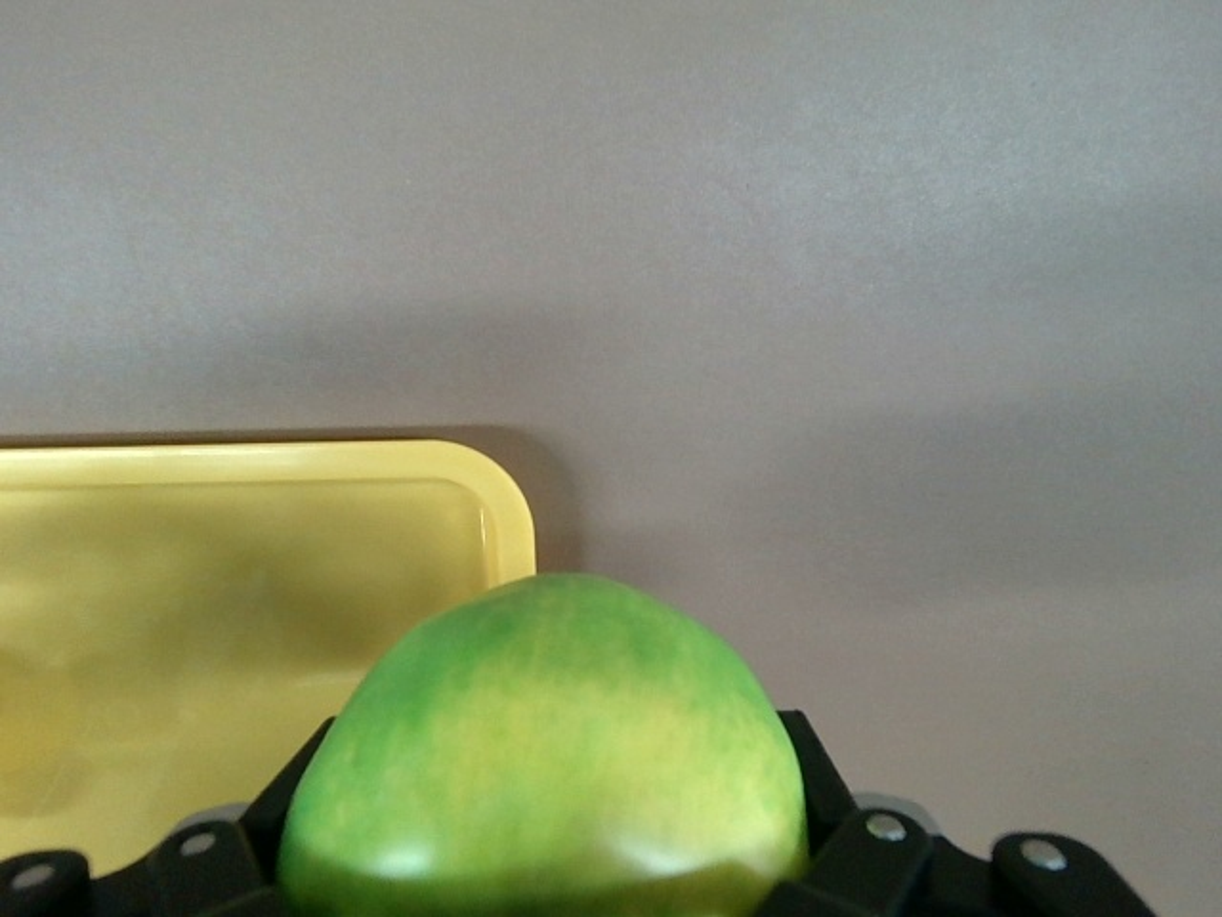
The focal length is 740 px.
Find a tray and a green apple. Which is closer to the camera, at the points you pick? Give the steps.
Tray: pixel (201, 597), depth ≈ 30.9 cm
Green apple: pixel (562, 749), depth ≈ 10.0 cm
Compare the depths: 10.0 < 30.9
Closer to the camera: green apple
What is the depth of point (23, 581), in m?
0.304
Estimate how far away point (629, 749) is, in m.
0.101
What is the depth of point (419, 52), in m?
0.260
